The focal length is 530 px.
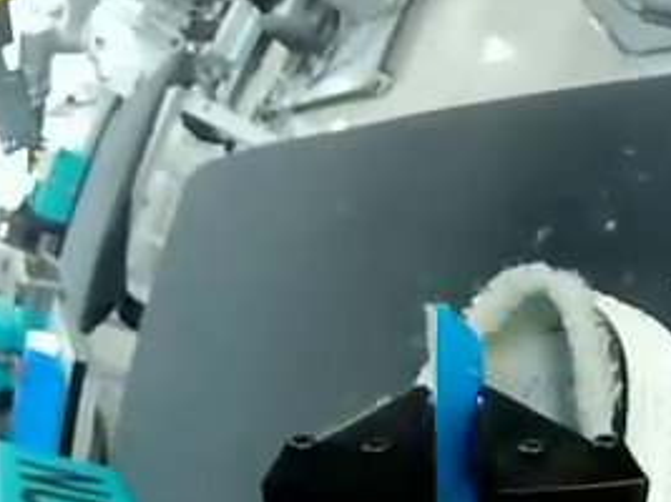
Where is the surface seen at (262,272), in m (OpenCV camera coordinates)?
(-0.054, 0.016, 0.394)

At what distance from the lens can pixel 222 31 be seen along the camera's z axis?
2.90 metres

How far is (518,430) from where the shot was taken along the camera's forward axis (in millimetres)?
89

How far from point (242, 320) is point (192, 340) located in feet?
0.33

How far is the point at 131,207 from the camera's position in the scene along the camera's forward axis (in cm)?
116.4

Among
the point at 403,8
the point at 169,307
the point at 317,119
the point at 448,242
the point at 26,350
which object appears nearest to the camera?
the point at 448,242

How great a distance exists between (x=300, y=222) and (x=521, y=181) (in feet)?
0.60

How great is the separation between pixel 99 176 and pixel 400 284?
1677 mm

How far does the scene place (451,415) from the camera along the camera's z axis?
10.1 centimetres

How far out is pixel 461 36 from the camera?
1531 millimetres

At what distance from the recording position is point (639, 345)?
117mm

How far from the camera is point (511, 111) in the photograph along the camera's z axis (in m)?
0.24

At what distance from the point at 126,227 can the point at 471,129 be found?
105.6cm

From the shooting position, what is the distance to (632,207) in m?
0.17

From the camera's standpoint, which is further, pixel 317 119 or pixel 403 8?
pixel 317 119

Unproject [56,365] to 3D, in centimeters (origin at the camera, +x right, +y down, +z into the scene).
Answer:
(-75.6, 30.8, 125.7)

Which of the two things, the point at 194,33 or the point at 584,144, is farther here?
the point at 194,33

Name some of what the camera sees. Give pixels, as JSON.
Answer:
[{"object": "thin blue insole", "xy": [451, 355]}]
